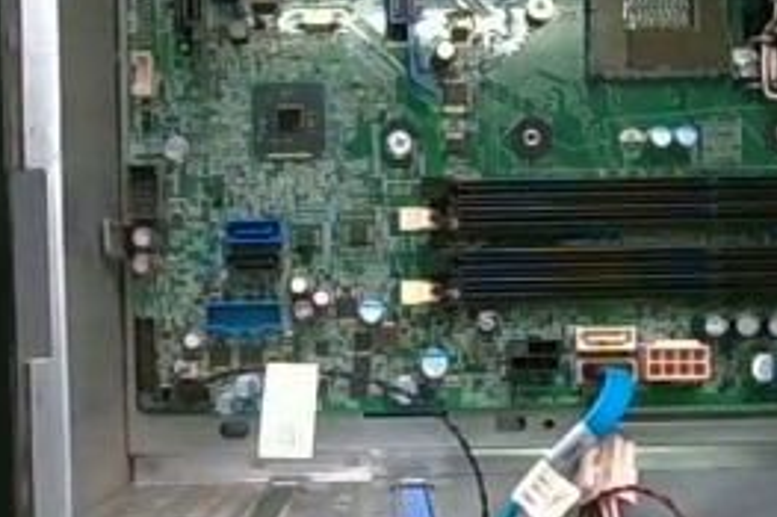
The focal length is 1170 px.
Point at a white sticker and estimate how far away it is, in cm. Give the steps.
Position in the image: (291, 385)
Endpoints: (284, 459), (292, 365)
Apparent size = sqrt((292 - 284)^2 + (459 - 365)^2) = 94 px
Real size ≈ 2.4 cm
Distance from the camera = focal length * real size / apparent size = 1170 * 2.4 / 94 = 29.9 cm
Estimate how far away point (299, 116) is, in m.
0.342
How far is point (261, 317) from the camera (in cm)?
34.3
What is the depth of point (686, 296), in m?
0.342
